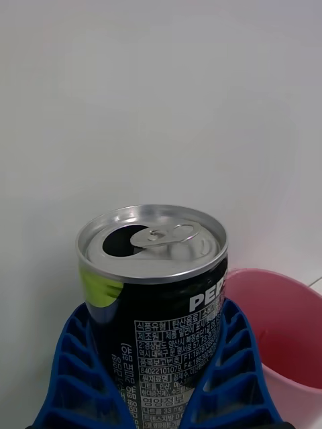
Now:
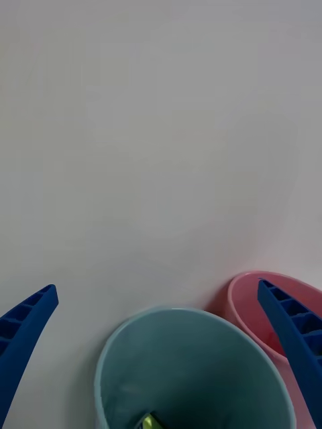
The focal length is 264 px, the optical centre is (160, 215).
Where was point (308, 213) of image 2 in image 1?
[308, 206]
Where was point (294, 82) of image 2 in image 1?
[303, 55]
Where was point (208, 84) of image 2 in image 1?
[193, 56]
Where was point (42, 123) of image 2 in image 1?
out of view
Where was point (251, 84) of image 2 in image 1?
[248, 57]
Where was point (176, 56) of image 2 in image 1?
[146, 15]
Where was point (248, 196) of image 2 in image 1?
[241, 192]
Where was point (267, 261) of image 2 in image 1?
[261, 258]
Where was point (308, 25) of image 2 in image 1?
out of view
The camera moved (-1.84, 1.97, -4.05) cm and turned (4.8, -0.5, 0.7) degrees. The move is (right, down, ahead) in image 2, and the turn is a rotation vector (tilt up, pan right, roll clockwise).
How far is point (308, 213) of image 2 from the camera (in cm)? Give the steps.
Same point in image 1: (308, 206)
Lens distortion: small
With the camera's turn undone = (308, 206) rotated by (-4.8, 0.5, -0.7) degrees = (311, 226)
Disparity in y = 226 - 213 = 13 px
Pixels from centre = 226 - 215 = 11 px
Depth = (focal length * move down - pixels from centre * move ahead) / disparity = (264 * 1.97 - 11 * (-4.05)) / 13 = (520.08 - (-44.55)) / 13 = 564.63 / 13 = 43.4 cm
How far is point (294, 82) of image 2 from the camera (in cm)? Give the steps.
Same point in image 1: (303, 55)
Lens distortion: small
With the camera's turn undone = (303, 55) rotated by (-4.8, 0.5, -0.7) degrees = (298, 82)
Disparity in x = 298 - 294 = 4 px, too small to triangulate
Depth by eye: about 27.1 cm
